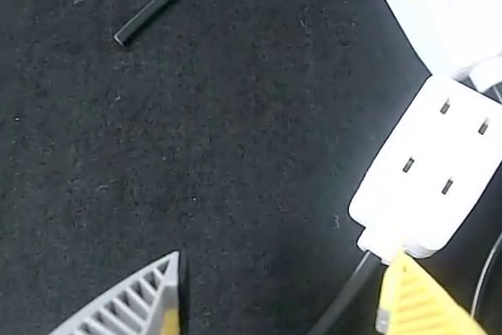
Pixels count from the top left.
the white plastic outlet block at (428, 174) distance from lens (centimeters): 15
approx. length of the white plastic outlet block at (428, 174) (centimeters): 6
